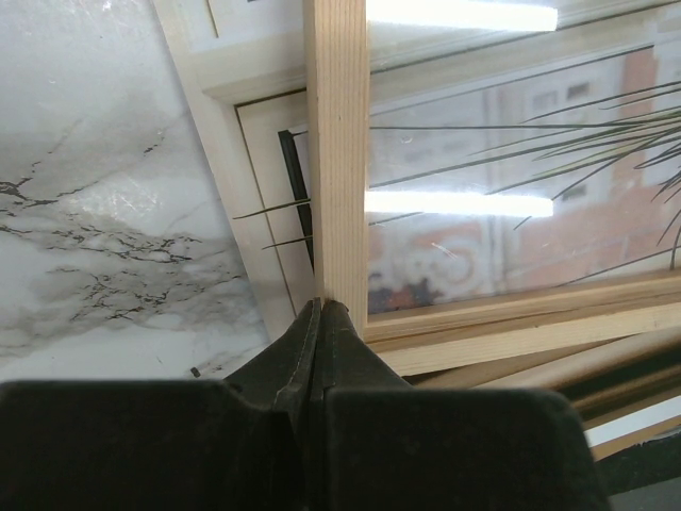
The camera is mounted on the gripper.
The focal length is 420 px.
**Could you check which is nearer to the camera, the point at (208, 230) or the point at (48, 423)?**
The point at (48, 423).

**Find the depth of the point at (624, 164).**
181 mm.

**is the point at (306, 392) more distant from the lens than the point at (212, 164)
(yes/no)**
No.

